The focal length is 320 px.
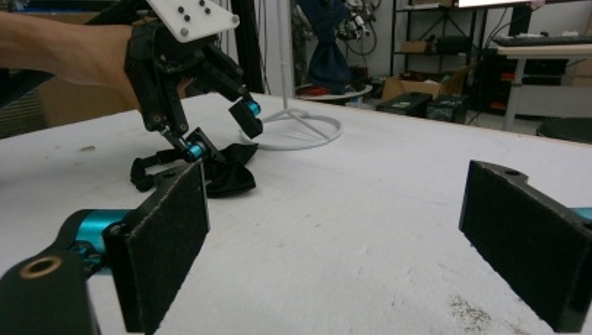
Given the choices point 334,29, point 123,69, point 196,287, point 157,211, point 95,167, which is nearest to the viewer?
point 157,211

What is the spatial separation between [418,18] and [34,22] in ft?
11.011

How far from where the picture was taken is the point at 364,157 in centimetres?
33.7

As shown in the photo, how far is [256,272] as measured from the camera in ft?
0.629

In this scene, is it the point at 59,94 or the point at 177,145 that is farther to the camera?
the point at 59,94

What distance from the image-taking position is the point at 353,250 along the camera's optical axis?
0.668ft

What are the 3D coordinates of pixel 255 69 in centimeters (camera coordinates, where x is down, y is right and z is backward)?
(-43.2, -17.9, -140.2)

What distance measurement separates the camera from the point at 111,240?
2.51 inches

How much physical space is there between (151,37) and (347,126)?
0.264 meters

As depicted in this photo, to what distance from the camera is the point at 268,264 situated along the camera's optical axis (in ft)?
0.650

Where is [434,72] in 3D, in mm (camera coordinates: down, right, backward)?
(-899, 1314, -2968)

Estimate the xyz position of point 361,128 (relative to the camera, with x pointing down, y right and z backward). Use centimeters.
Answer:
(-5.3, 8.9, -42.8)

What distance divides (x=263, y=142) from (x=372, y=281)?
25.8 cm

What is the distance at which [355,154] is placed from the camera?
347 millimetres

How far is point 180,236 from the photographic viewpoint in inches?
3.40

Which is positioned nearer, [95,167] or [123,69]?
[123,69]

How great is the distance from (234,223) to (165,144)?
229mm

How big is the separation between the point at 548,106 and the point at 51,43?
1946mm

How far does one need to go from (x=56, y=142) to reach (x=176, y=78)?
300mm

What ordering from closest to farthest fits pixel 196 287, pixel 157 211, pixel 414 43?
pixel 157 211
pixel 196 287
pixel 414 43

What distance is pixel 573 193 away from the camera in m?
0.244

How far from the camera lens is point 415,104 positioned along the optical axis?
64.83 inches
